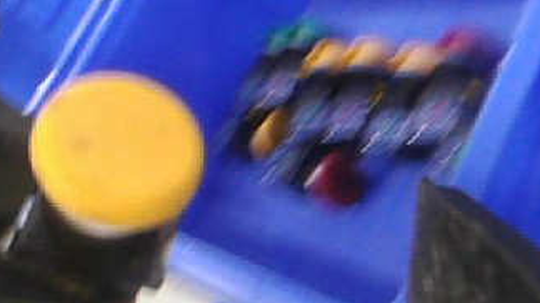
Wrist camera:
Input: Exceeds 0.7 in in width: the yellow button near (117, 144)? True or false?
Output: True.
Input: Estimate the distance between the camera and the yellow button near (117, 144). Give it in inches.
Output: 6.8
